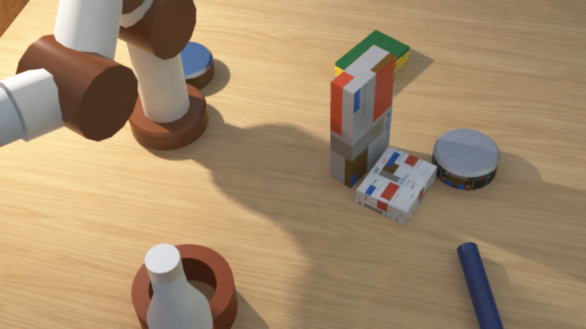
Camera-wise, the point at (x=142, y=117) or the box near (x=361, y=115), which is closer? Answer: box near (x=361, y=115)
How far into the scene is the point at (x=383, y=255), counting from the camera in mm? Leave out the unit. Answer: 914
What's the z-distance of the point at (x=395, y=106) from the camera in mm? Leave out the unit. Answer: 1082
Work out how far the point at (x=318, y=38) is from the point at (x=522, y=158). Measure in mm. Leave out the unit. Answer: 375
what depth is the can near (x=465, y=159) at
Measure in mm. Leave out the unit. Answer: 965
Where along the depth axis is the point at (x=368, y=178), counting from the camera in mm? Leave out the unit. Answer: 960
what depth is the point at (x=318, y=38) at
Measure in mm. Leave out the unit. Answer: 1188
